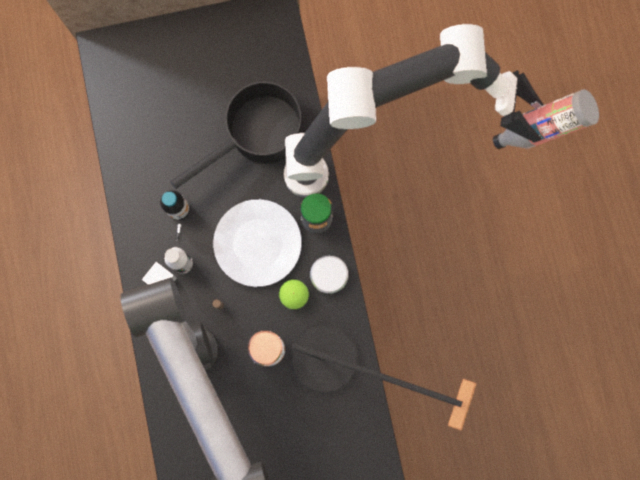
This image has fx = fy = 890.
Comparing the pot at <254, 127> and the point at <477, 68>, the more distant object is the pot at <254, 127>.
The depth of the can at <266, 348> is 6.2ft.
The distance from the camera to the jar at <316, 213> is 6.3ft.
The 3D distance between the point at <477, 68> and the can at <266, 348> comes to 2.4ft.
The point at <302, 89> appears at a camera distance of 6.9ft.
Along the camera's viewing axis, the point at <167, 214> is 6.7ft out.
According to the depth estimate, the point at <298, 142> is 6.0ft from the camera.
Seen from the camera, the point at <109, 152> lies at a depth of 6.8ft.
